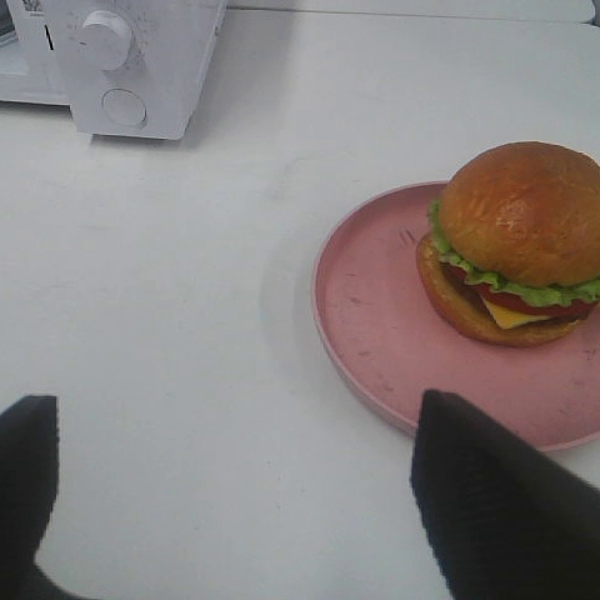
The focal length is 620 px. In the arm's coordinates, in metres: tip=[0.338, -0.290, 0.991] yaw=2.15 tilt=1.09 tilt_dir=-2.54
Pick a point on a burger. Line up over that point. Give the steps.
Burger: pixel (529, 243)
Going straight down, the gripper lands: below the image
Error right in the image ≈ 0.158 m
Error up in the image ≈ 0.182 m
Image right, in the arm's axes = (cos(yaw), sin(yaw)) = (cos(2.15), sin(2.15)) = (-0.547, 0.837)
Image up, in the arm's axes = (-sin(yaw), cos(yaw)) = (-0.837, -0.547)
Move = error right × image right + error up × image up = 0.158 × (-0.547, 0.837) + 0.182 × (-0.837, -0.547) = (-0.239, 0.033) m
New position = tip + move = (0.338, -0.290) + (-0.239, 0.033) = (0.099, -0.257) m
Length of the move = √((-0.239)² + 0.033²) = 0.241 m
Already lined up (within 0.02 m)? 0.241 ≥ 0.02, so no
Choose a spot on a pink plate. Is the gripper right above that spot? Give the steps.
Pink plate: pixel (400, 326)
Going straight down, the gripper lands: below the image
Error right in the image ≈ 0.108 m
Error up in the image ≈ 0.194 m
Image right, in the arm's axes = (cos(yaw), sin(yaw)) = (cos(2.15), sin(2.15)) = (-0.547, 0.837)
Image up, in the arm's axes = (-sin(yaw), cos(yaw)) = (-0.837, -0.547)
Move = error right × image right + error up × image up = 0.108 × (-0.547, 0.837) + 0.194 × (-0.837, -0.547) = (-0.221, -0.016) m
New position = tip + move = (0.338, -0.290) + (-0.221, -0.016) = (0.117, -0.306) m
Length of the move = √((-0.221)² + (-0.016)²) = 0.222 m
Lined up (within 0.02 m)? 0.222 ≥ 0.02, so no
